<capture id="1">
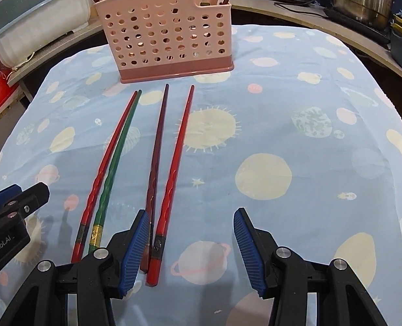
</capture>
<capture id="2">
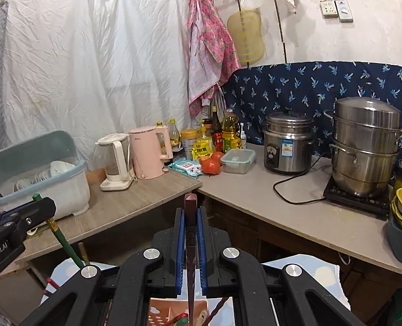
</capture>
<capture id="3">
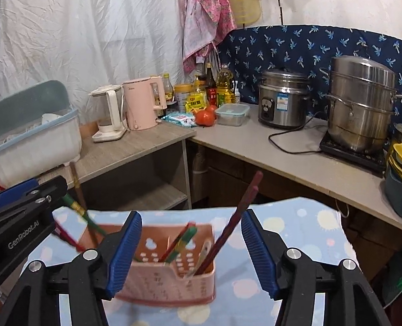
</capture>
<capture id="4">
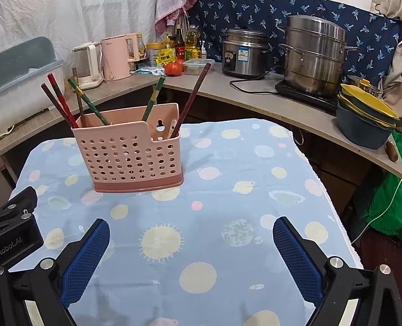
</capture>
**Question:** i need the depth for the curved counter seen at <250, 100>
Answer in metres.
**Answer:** Approximately 0.712 m

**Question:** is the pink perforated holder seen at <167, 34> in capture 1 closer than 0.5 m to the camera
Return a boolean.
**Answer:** True

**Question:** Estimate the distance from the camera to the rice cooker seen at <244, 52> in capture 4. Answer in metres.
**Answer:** Approximately 0.866 m

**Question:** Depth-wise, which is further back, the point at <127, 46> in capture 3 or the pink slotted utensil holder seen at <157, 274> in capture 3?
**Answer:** The point at <127, 46> in capture 3

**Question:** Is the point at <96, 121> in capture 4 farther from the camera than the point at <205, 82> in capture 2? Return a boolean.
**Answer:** False

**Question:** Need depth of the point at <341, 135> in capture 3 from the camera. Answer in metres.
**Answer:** Approximately 0.594 m

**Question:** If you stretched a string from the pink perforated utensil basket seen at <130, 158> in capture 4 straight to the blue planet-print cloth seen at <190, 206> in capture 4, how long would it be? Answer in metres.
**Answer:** Approximately 0.134 m

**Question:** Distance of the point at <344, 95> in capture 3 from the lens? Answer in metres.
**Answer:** Approximately 0.518 m

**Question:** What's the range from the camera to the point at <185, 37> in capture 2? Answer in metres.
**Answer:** Approximately 1.092 m

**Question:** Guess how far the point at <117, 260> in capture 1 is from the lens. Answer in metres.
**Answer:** Approximately 0.073 m

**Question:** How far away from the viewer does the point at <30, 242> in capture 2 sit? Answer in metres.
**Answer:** Approximately 0.471 m

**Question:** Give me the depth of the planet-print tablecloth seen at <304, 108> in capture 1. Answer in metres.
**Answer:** Approximately 0.213 m

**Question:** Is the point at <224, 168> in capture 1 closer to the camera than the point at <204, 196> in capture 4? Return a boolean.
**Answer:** True

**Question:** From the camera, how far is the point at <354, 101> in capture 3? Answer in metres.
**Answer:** Approximately 0.491 m

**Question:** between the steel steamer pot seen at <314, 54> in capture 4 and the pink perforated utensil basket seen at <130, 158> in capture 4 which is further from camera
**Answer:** The steel steamer pot

